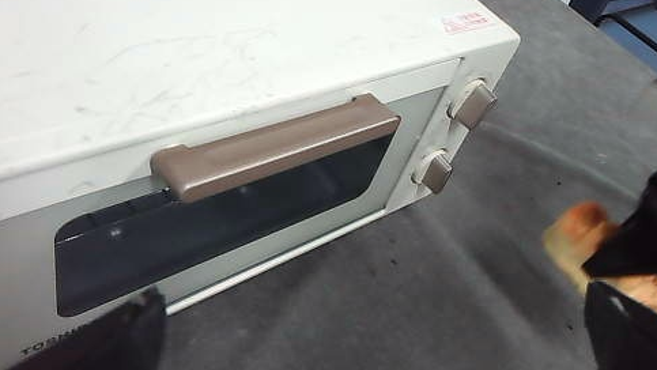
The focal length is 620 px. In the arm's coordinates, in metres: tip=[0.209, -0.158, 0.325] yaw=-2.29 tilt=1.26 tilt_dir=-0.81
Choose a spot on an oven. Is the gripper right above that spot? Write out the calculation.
Oven: at (177, 31)
Going straight down, the gripper lands: below the image
Error right in the image ≈ -0.087 m
Error up in the image ≈ 0.212 m
Image right, in the arm's axes = (cos(yaw), sin(yaw)) = (cos(-2.29), sin(-2.29)) = (-0.659, -0.752)
Image up, in the arm's axes = (-sin(yaw), cos(yaw)) = (0.752, -0.659)
Move = error right · image right + error up · image up = -0.087 · (-0.659, -0.752) + 0.212 · (0.752, -0.659) = (0.217, -0.074) m
New position = tip + move = (0.209, -0.158) + (0.217, -0.074) = (0.426, -0.232) m
Length of the move = √(0.217² + (-0.074)²) = 0.229 m
Lined up (within 0.02 m)? 0.229 ≥ 0.02, so no
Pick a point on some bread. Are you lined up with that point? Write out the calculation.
Bread: at (578, 237)
Going straight down, the gripper lands: below the image
Error right in the image ≈ 0.201 m
Error up in the image ≈ 0.235 m
Image right, in the arm's axes = (cos(yaw), sin(yaw)) = (cos(-2.29), sin(-2.29)) = (-0.659, -0.752)
Image up, in the arm's axes = (-sin(yaw), cos(yaw)) = (0.752, -0.659)
Move = error right · image right + error up · image up = 0.201 · (-0.659, -0.752) + 0.235 · (0.752, -0.659) = (0.044, -0.306) m
New position = tip + move = (0.209, -0.158) + (0.044, -0.306) = (0.253, -0.464) m
Length of the move = √(0.044² + (-0.306)²) = 0.309 m
Lined up (within 0.02 m)? 0.309 ≥ 0.02, so no
